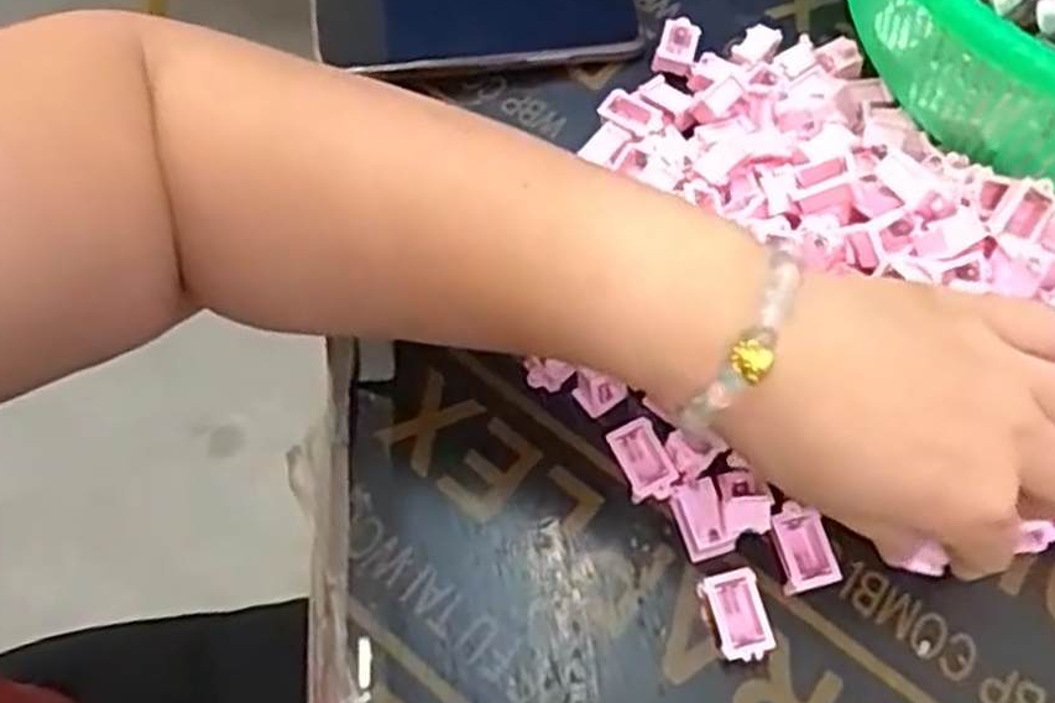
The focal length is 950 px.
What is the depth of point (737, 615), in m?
0.328
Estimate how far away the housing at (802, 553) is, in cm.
34.7
